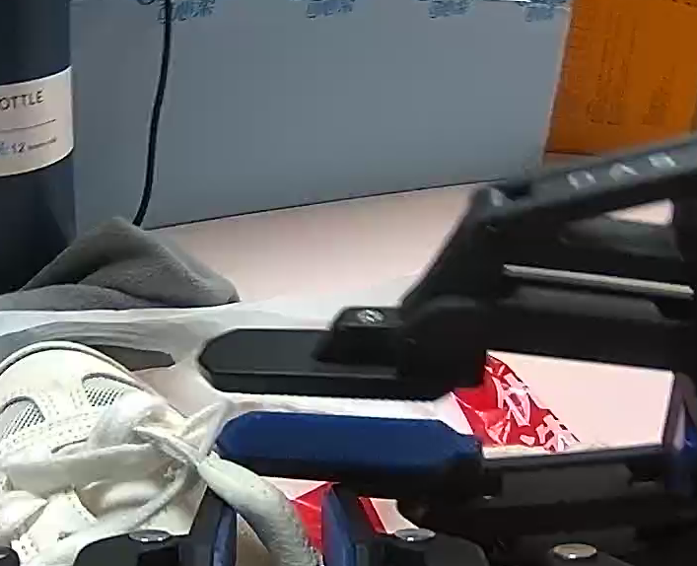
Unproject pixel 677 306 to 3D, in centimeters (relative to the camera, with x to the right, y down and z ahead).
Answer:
(6.6, 0.4, 13.8)

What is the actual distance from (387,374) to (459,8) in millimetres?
373

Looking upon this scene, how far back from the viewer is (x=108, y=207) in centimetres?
40.2

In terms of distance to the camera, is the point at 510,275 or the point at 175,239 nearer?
the point at 510,275

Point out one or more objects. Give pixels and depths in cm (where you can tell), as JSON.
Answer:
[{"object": "grey cloth", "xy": [123, 268], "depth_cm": 28.6}, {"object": "white sneaker", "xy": [53, 415], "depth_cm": 18.3}, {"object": "broad white lace strand", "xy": [270, 504]}]

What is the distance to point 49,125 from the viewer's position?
0.286 metres

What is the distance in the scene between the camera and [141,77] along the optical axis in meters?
0.372

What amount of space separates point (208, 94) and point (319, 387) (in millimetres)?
284

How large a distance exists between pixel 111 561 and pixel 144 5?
1.082 feet

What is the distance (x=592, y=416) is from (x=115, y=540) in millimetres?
261

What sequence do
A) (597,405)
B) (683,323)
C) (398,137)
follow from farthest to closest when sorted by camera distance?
1. (398,137)
2. (597,405)
3. (683,323)

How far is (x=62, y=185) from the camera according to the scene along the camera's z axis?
30.6 cm

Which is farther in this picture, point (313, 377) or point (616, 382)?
point (616, 382)

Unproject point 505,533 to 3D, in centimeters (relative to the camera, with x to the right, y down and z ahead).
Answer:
(3.7, 5.8, 16.2)

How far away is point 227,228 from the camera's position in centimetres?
43.8

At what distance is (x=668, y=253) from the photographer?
0.137 meters

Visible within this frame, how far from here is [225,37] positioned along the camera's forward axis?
388 millimetres

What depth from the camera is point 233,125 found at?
0.418 meters
